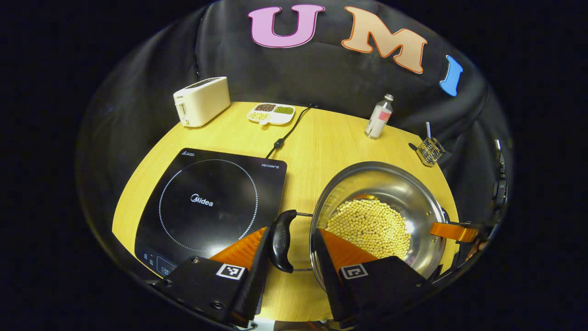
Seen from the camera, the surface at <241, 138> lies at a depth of 40.0 cm.
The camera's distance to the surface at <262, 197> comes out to 22.3 cm.
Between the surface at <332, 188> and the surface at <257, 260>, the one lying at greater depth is the surface at <332, 188>.
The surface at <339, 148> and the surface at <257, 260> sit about 38.4 cm from each other.
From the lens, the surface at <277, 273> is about 17.3 cm away.
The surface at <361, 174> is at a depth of 19.8 cm.
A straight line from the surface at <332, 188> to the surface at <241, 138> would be 32.9 cm long.
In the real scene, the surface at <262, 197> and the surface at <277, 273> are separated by 14.4 cm, point to point.
